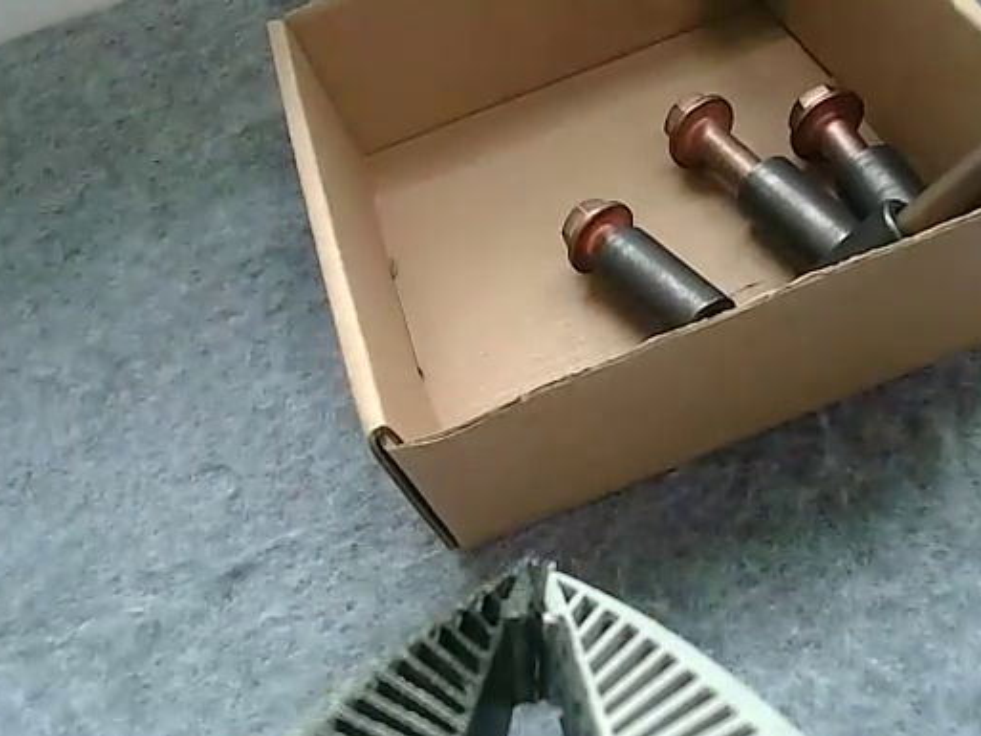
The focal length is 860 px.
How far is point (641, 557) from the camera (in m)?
0.192
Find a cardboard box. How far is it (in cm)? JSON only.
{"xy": [454, 123], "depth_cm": 28.0}
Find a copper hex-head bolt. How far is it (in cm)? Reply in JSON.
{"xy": [698, 123], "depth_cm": 23.8}
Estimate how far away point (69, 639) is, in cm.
21.4
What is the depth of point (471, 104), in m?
0.277
